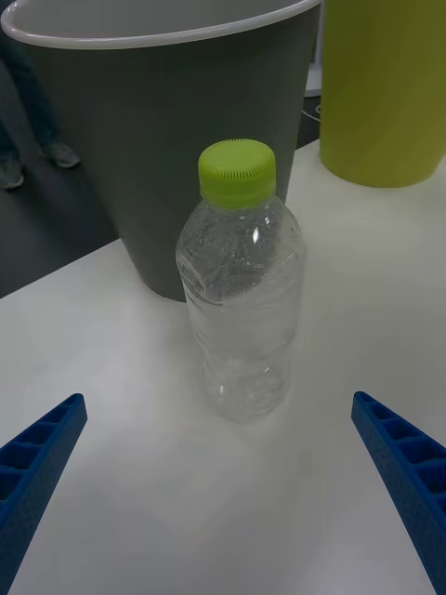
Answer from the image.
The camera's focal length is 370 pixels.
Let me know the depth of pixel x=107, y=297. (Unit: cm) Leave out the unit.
37.7
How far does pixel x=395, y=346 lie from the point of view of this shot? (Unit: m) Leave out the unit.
0.315
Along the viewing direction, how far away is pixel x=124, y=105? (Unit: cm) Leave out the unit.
19.6
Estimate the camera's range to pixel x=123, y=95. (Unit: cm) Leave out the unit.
19.2
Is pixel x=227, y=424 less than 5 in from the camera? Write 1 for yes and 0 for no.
0
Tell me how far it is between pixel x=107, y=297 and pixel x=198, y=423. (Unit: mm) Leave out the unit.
168
